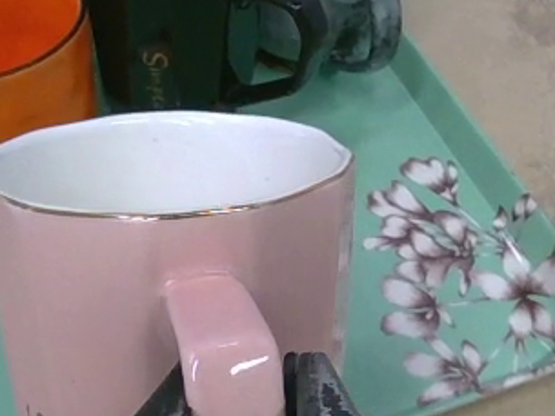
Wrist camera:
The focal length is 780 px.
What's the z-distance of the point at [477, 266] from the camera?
354 mm

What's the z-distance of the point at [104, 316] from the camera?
144 mm

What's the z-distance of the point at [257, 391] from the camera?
114 mm

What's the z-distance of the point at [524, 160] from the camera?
410 mm

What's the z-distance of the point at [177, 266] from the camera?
140 mm

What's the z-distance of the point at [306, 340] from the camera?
159 mm

